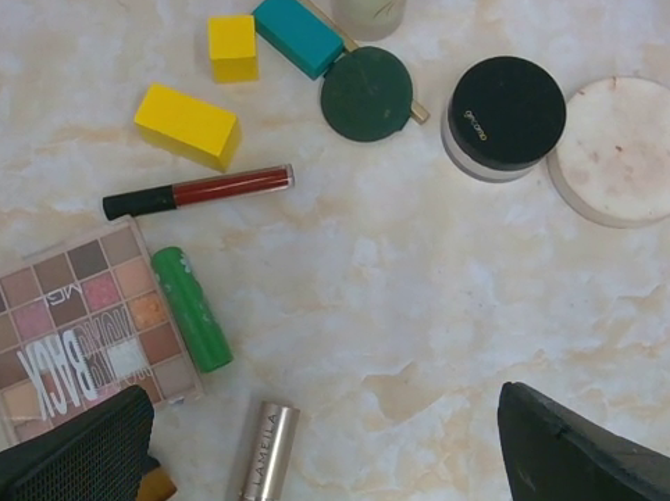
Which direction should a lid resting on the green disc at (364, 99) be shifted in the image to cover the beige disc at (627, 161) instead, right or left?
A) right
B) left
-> A)
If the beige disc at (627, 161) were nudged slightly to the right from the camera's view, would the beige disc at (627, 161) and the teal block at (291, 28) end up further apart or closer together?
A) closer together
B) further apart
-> B)
